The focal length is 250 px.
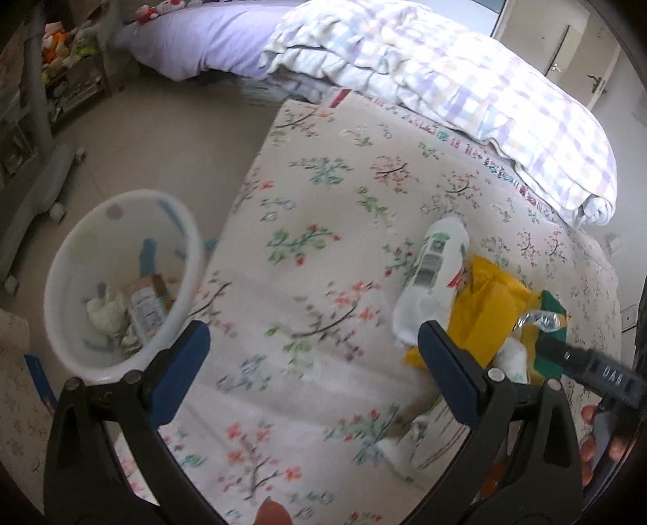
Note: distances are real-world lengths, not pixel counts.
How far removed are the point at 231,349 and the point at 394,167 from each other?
0.721 feet

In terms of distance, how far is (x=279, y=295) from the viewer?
0.161 metres

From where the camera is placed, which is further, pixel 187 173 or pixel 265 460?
pixel 187 173

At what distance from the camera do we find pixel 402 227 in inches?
8.00

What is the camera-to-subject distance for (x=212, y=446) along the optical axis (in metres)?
0.107

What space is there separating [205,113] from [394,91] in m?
0.744

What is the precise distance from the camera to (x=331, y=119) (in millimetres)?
251

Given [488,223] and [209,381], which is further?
[488,223]

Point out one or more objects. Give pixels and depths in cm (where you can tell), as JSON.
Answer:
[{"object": "purple pillow", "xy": [201, 44]}, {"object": "folded plaid quilt", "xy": [445, 81], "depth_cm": 24.4}, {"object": "white trash bin", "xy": [81, 291]}, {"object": "white bottle", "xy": [432, 278], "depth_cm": 14.7}, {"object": "grey wheeled stand", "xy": [36, 189]}]

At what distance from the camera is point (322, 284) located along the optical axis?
169 millimetres

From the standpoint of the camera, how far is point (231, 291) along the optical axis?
0.512 feet

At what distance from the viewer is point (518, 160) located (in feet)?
0.748

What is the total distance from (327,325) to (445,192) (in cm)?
19.0

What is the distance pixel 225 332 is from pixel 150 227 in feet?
0.577

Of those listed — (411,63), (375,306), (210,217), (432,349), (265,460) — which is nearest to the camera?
(432,349)

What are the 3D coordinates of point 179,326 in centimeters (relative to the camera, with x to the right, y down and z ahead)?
(-8.8, 4.7, 14.1)

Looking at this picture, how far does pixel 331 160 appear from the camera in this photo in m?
0.229

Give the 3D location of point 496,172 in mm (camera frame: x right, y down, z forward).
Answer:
(267, -119, 276)
